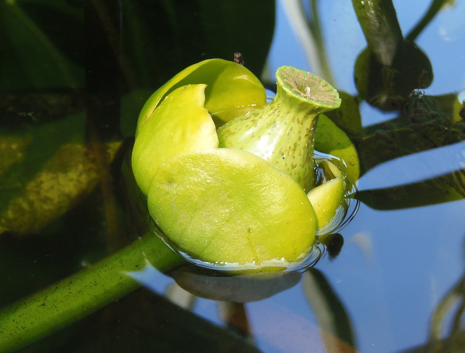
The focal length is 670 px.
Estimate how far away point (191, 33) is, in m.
0.126
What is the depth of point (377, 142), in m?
0.111
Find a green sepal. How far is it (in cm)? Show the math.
Location: (218, 90)
Opposite edges: (147, 100), (262, 85)
Size in pixels = √((262 - 147)² + (100 - 85)²) = 116 px
Physical size ≈ 1.7 cm
Distance = focal length × physical size / size in pixels = 670 × 1.7 / 116 = 9.8 cm
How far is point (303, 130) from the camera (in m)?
0.086
